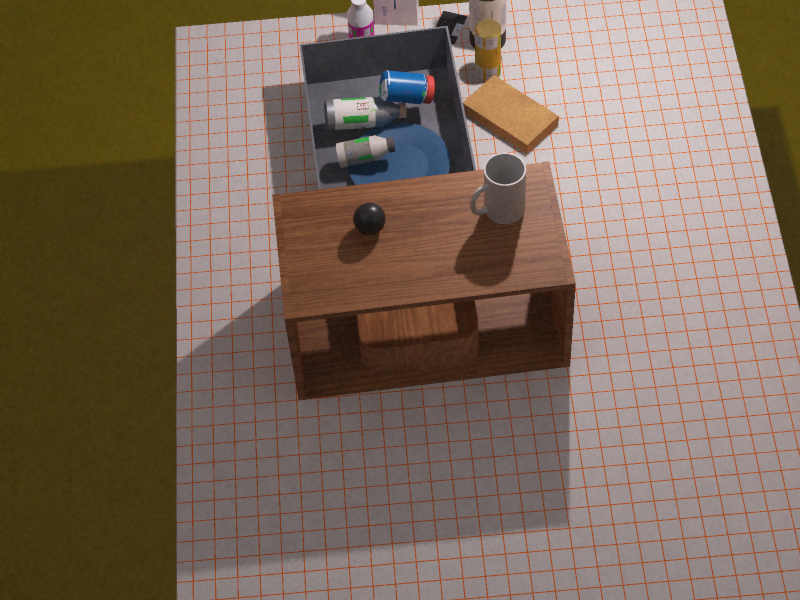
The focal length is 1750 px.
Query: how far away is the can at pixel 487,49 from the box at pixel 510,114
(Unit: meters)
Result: 0.14 m
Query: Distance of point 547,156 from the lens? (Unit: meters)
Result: 3.48 m
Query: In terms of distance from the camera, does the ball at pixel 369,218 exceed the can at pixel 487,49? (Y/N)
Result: N
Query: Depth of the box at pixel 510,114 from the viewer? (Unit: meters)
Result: 3.51 m
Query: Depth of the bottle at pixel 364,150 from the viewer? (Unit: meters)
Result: 3.42 m
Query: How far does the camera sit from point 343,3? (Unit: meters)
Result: 4.57 m
